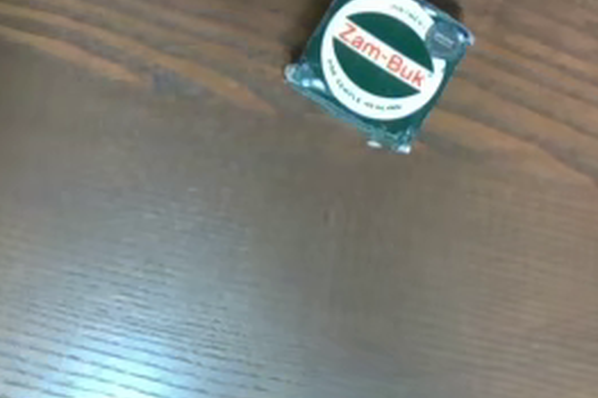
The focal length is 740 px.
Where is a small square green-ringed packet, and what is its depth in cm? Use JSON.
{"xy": [389, 46], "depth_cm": 32.5}
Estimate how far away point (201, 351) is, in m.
0.341
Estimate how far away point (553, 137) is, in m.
0.363
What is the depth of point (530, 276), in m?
0.362
